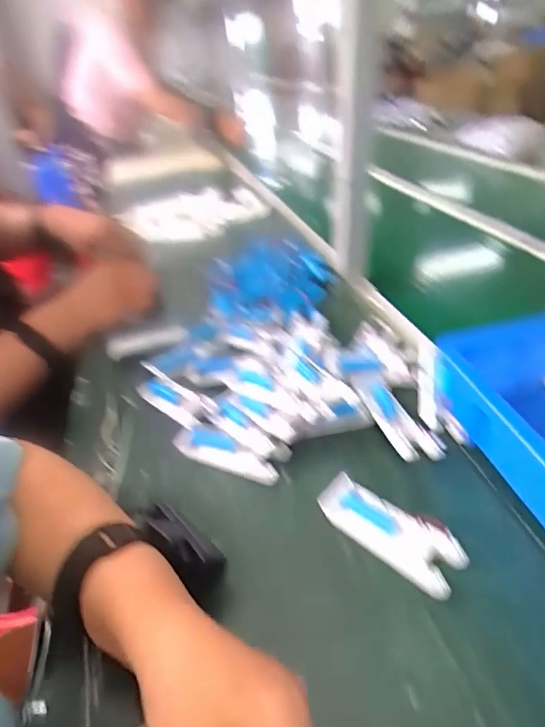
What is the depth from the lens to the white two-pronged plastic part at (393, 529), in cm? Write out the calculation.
Opposite edges: (318, 497), (450, 594)
True size across the view ≈ 13.1 cm
Size in pixels = sqrt((450 - 318)^2 + (594 - 497)^2) = 164 px
Focal length ≈ 430 px
Distance = focal length * true size / size in pixels = 430 * 13.1 / 164 = 34.3 cm
